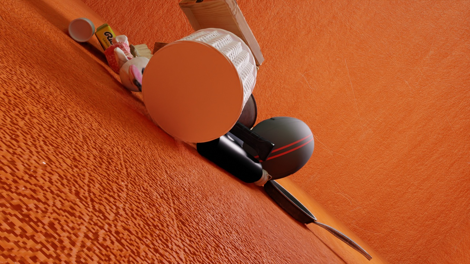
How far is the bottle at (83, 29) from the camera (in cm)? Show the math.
Opposite edges: (68, 29), (95, 29)
Physical size across the view ≈ 6.9 cm
Size in pixels = 95 - 68 = 27 px
Focal length ≈ 340 px
Distance = focal length · physical size / size in pixels = 340 · 6.9 / 27 = 86.9 cm
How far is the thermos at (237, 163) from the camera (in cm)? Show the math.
Opposite edges: (196, 143), (262, 185)
Physical size across the view ≈ 17.5 cm
Size in pixels = √((262 - 196)² + (185 - 143)²) = 78 px
Distance = focal length · physical size / size in pixels = 340 · 17.5 / 78 = 76.3 cm
